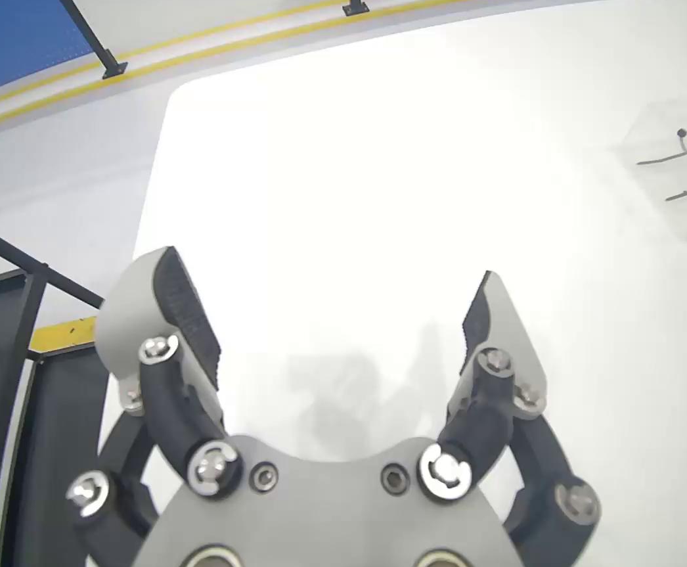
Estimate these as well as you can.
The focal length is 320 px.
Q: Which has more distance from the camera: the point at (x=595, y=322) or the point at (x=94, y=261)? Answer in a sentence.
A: In this photo, of the point at (x=94, y=261) and the point at (x=595, y=322), the more distant one is the point at (x=94, y=261).
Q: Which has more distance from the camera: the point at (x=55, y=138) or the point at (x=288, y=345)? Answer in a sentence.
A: In this photo, of the point at (x=288, y=345) and the point at (x=55, y=138), the more distant one is the point at (x=55, y=138).
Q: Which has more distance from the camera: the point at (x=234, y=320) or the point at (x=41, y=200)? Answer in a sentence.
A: In this photo, of the point at (x=41, y=200) and the point at (x=234, y=320), the more distant one is the point at (x=41, y=200).
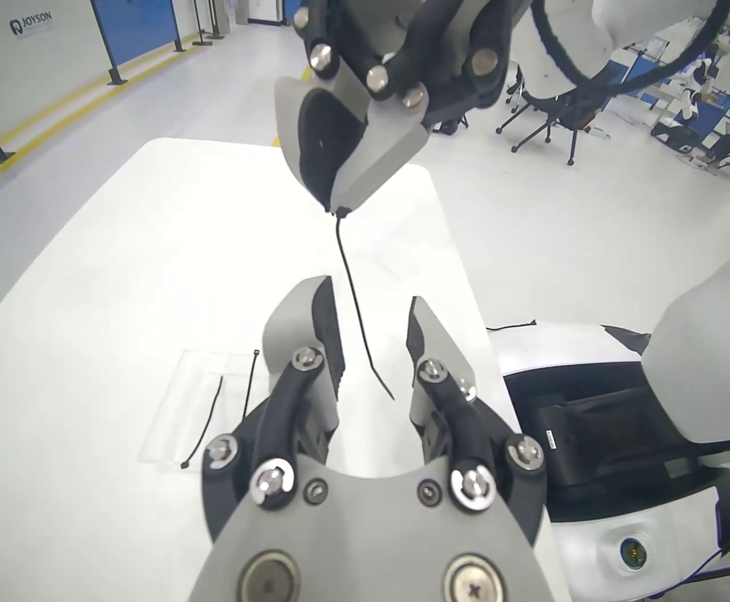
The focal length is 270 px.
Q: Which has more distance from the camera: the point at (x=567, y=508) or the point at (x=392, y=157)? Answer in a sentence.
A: In this photo, of the point at (x=392, y=157) and the point at (x=567, y=508), the more distant one is the point at (x=567, y=508).
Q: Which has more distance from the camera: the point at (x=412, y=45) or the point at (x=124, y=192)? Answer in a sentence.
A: In this photo, of the point at (x=124, y=192) and the point at (x=412, y=45), the more distant one is the point at (x=124, y=192).
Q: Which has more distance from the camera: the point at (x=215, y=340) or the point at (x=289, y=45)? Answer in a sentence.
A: In this photo, of the point at (x=289, y=45) and the point at (x=215, y=340), the more distant one is the point at (x=289, y=45).
